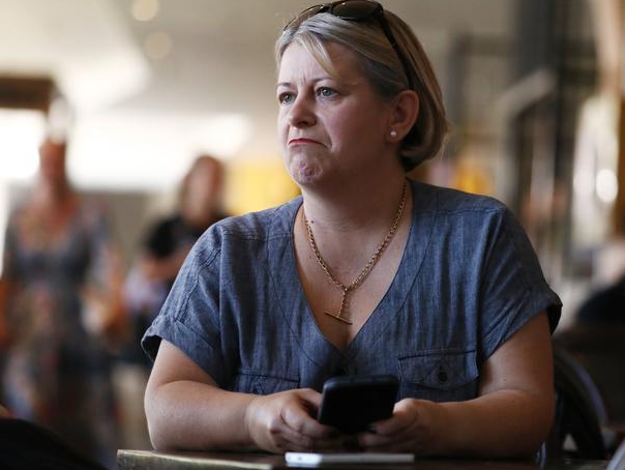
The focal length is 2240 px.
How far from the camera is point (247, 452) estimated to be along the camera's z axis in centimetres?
258

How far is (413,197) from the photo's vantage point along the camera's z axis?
122 inches

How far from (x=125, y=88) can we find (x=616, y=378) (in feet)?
74.8

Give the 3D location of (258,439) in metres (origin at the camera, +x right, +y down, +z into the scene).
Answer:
(-0.06, 0.23, 2.54)

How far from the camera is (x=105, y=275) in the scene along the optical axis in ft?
30.2

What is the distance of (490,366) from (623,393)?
2887mm

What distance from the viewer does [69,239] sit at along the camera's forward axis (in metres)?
9.30

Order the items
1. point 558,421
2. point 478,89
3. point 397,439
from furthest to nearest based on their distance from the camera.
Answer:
1. point 478,89
2. point 558,421
3. point 397,439

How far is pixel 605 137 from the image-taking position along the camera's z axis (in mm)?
13595

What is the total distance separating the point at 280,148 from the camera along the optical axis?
301 centimetres

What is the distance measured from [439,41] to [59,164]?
1509 cm

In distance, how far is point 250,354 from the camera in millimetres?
2911

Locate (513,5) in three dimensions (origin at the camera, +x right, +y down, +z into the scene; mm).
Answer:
(1798, -2048, 20026)

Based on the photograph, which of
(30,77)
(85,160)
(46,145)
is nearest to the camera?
(46,145)

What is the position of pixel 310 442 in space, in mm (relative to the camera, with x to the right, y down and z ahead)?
(-2, 224, 2417)

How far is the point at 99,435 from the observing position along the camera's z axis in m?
9.07

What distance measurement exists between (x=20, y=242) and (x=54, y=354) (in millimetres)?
483

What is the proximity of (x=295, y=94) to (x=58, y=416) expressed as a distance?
242 inches

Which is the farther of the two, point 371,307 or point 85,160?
point 85,160

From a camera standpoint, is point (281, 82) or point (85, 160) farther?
point (85, 160)

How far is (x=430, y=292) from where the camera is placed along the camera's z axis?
2.88m

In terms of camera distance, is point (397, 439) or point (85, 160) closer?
point (397, 439)

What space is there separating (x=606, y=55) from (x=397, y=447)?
12056 millimetres
